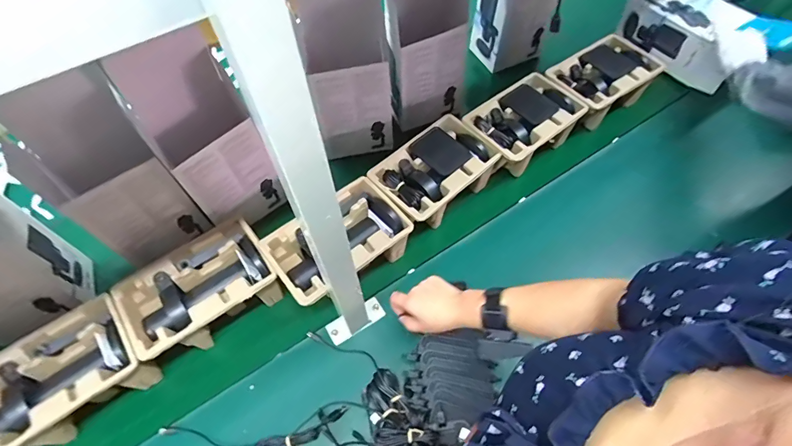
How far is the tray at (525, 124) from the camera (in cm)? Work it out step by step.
Edge pixels: (496, 167), (582, 102)
Physical size ≈ 22.6 cm
Size in the image = √((582 - 496)² + (167 - 102)²) = 108 px
Focal length ≈ 410 px
Depth = focal length × physical size / size in the image = 410 × 22.6 / 108 = 85.8 cm
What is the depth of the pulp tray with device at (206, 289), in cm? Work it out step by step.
Edge pixels: (127, 334), (266, 256)
Physical size ≈ 27.0 cm
Size in the image = √((266 - 127)² + (334 - 256)²) = 159 px
Depth = focal length × physical size / size in the image = 410 × 27.0 / 159 = 69.6 cm
